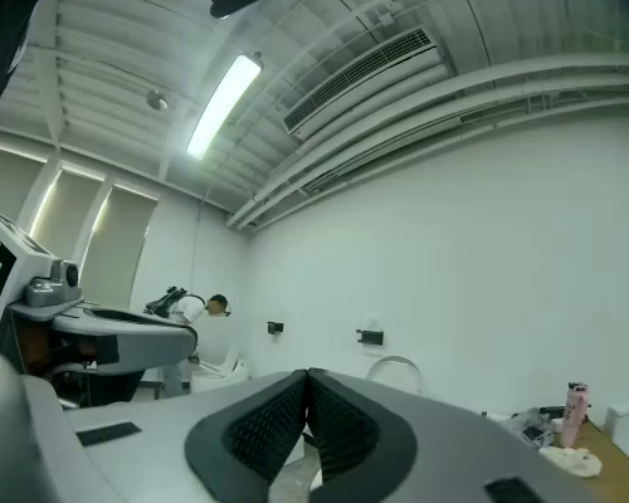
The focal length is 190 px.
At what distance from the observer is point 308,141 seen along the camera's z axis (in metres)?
1.709

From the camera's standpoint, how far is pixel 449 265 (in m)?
1.094

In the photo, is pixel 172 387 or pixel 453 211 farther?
pixel 172 387

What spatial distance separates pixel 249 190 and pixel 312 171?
54.82 inches

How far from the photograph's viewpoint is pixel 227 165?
2400 millimetres

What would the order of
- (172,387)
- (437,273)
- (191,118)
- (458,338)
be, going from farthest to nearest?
(191,118)
(172,387)
(437,273)
(458,338)

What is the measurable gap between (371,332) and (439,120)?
5.865 ft

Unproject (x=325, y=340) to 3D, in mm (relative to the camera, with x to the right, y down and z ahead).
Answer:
(98, 781, 1557)

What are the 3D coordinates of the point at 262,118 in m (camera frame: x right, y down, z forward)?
(-0.530, -1.394, 1.756)

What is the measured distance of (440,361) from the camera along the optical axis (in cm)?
90.7

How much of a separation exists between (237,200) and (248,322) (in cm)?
205.6

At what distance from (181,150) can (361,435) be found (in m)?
2.903

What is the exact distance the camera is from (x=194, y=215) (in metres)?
2.797

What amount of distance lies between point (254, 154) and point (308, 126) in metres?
0.946

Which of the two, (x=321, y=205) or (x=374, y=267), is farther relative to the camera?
(x=321, y=205)

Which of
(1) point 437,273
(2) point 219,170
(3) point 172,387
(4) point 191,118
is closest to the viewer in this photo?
(1) point 437,273

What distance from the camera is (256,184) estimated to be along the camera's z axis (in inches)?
111.19

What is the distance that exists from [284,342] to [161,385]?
5.229 feet

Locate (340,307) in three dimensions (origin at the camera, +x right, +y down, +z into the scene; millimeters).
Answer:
(225, 482, 1579)

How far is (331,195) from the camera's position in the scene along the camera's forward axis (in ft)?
7.301

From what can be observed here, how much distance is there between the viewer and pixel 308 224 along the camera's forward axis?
233.1cm

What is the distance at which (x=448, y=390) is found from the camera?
2.631 ft

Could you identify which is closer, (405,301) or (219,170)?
(405,301)
